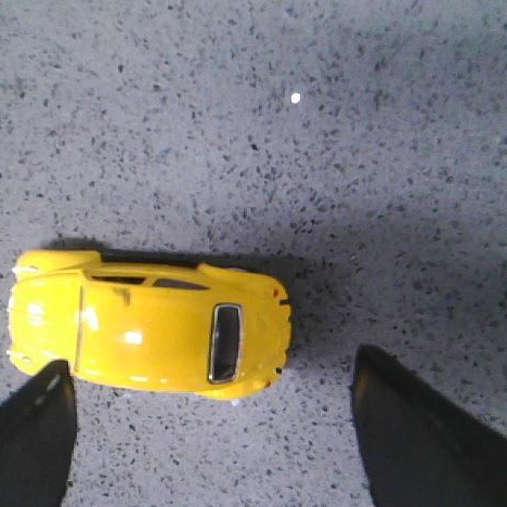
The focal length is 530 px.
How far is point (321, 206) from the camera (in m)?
0.198
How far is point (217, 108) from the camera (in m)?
0.203
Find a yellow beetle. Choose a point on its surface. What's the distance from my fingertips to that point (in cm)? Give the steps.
Where the fingertips would meet: at (222, 393), depth ≈ 11.7 cm
Yellow beetle: at (204, 329), depth ≈ 17.3 cm
Ahead = object depth − fingertip depth = 17.3 − 11.7 = 5.6 cm
Right of the fingertips ≈ -0.5 cm
Down from the fingertips ≈ -0.5 cm
Distance = √(ahead² + right² + down²) = √(5.6² + (-0.5)² + (-0.5)²) = 5.6 cm
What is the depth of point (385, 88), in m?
0.193
